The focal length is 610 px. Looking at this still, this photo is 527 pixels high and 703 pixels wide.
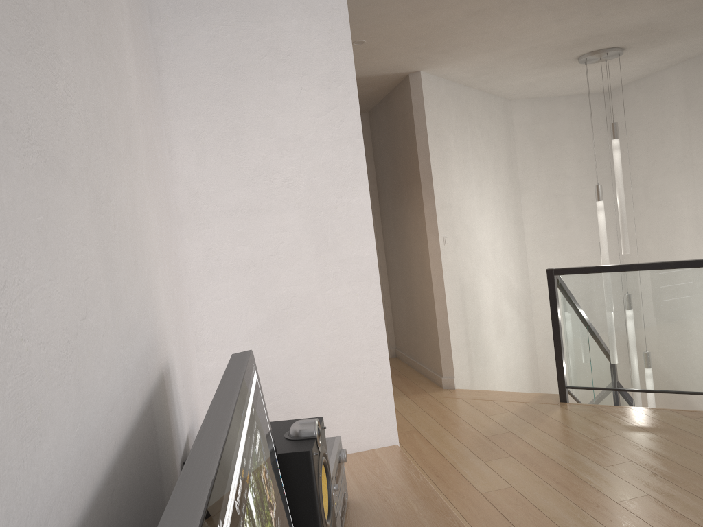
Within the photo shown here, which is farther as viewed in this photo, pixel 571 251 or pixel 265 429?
pixel 571 251

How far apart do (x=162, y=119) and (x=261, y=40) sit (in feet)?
1.32

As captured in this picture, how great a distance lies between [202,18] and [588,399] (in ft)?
14.8

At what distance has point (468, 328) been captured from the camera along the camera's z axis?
5516 mm

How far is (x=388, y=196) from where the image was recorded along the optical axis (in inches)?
245

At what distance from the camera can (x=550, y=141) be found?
23.1 ft

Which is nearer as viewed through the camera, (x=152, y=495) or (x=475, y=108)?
(x=152, y=495)

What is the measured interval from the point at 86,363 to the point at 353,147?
1476 millimetres

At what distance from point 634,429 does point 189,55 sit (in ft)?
11.4

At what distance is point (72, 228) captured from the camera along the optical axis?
1.86ft

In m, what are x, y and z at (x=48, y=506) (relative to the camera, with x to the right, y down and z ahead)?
(-0.20, 0.16, 0.41)

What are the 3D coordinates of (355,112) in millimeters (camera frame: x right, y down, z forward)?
(12, -479, 1934)

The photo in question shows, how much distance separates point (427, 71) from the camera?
509 centimetres

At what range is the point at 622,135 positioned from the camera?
699cm

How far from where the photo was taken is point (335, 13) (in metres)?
1.91

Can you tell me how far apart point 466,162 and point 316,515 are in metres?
4.96

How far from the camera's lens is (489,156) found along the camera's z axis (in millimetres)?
6255

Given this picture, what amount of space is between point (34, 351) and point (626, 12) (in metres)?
4.59

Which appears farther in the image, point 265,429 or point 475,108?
point 475,108

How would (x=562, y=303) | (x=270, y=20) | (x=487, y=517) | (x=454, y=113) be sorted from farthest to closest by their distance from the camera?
(x=454, y=113) > (x=562, y=303) > (x=487, y=517) > (x=270, y=20)

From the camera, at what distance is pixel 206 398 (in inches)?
73.7

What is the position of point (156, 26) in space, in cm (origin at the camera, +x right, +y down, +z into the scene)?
(-58, -70, 181)

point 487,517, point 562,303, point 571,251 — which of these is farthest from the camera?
point 571,251
